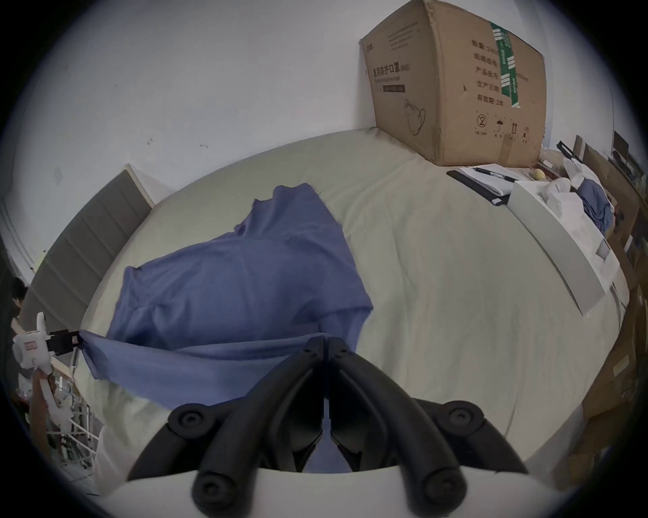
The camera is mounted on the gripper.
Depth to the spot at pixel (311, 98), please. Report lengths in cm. 71.9
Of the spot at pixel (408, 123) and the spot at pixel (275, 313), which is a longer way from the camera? spot at pixel (408, 123)
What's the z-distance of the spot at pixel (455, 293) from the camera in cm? 20.0
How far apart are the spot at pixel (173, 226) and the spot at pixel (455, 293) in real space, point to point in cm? 77.3
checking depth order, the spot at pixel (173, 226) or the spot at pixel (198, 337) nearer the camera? spot at pixel (198, 337)
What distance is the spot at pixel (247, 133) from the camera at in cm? 80.9
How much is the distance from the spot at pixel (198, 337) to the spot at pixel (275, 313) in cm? 12.5
